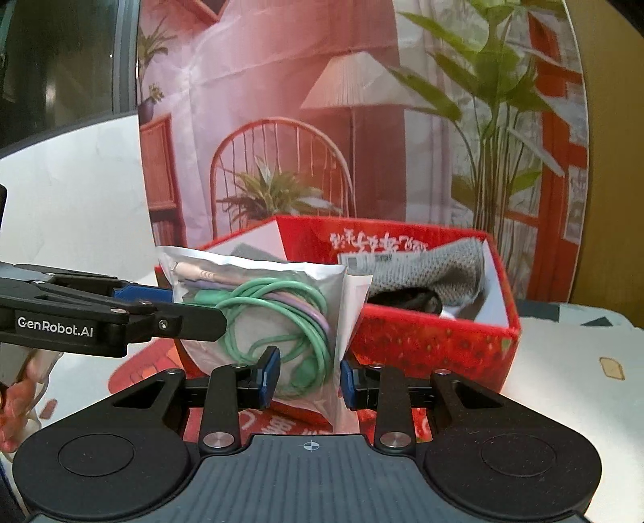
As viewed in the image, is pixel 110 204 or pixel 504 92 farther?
pixel 110 204

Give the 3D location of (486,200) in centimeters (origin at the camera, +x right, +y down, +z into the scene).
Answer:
(35.3, -15.7, 50.0)

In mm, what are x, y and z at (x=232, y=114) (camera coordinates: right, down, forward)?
(-191, -427, 677)

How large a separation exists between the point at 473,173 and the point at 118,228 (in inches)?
48.96

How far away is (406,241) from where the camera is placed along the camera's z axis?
37.1cm

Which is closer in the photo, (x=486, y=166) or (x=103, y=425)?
(x=103, y=425)

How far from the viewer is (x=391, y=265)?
280 mm

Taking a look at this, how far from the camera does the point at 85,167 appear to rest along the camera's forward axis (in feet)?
3.004

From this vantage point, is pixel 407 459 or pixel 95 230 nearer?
pixel 407 459

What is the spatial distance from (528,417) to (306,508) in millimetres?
56

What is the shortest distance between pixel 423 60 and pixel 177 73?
2.302 feet

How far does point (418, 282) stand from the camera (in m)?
0.245

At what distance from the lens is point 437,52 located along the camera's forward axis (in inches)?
16.54

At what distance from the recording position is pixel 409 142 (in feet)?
1.740

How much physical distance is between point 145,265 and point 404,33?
1229mm

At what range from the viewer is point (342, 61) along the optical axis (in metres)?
0.513

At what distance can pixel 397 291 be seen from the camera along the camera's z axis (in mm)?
245

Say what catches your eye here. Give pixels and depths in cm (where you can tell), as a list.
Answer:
- red printed mat [133, 370]: 32.3 cm
- bag [274, 318]
- box [435, 342]: 16.0 cm
